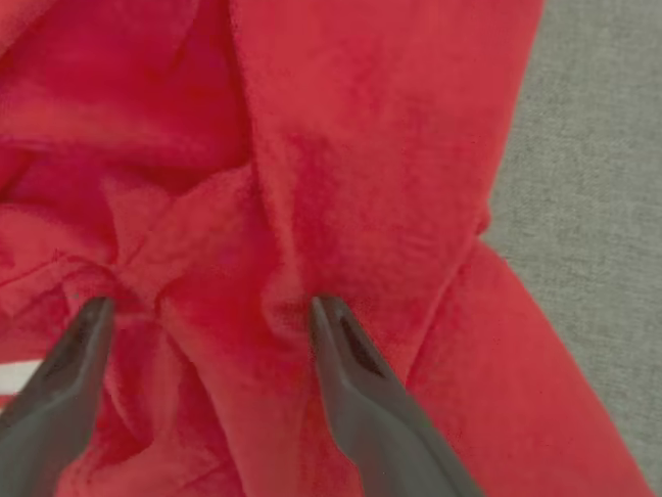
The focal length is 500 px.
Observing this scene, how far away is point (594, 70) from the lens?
0.144 m

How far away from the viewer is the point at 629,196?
14.0 centimetres

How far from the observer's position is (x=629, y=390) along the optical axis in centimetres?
13.4

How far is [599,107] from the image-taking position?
0.142 metres

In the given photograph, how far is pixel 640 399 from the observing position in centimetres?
13.4

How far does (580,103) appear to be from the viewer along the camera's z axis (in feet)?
0.466

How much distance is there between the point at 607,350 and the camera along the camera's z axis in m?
0.135

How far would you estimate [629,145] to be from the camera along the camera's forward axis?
5.57 inches

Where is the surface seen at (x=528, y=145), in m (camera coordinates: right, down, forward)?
(0.048, -0.026, 0.139)

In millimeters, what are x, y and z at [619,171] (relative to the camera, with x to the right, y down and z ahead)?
(69, -19, 141)

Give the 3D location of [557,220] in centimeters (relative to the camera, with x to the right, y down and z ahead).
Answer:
(5.4, -0.7, 13.8)

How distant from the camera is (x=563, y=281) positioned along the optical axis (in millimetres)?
136
